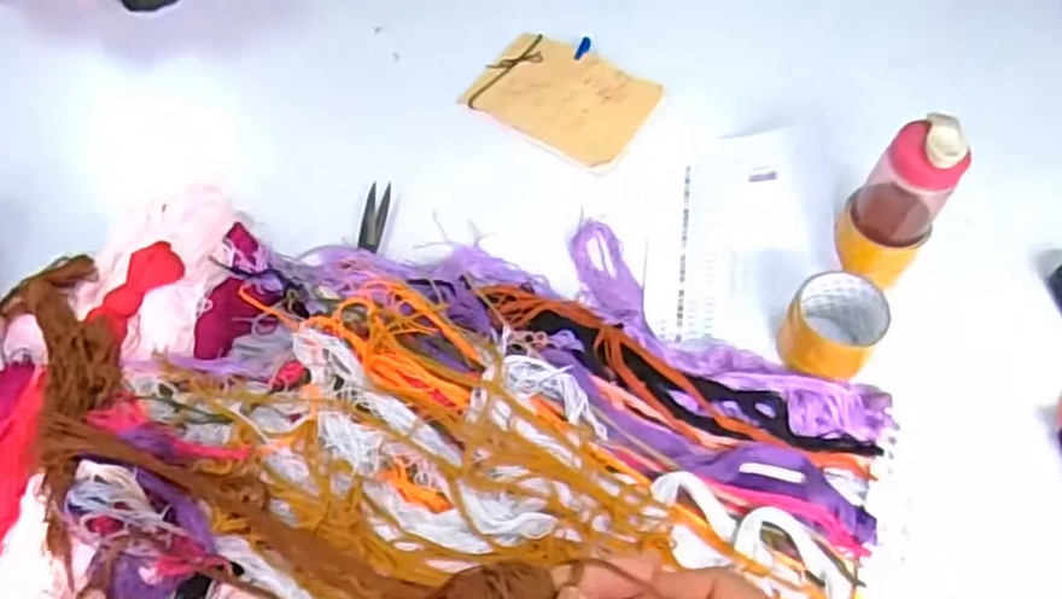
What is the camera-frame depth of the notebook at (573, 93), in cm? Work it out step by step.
Edge pixels: (487, 65), (635, 135)
Actual size parallel to the image plane ≈ 19.9 cm
Apparent size = sqrt((635 - 487)^2 + (135 - 65)^2) = 164 px
Focal length ≈ 780 px
Depth = focal length * actual size / apparent size = 780 * 19.9 / 164 = 94.6 cm
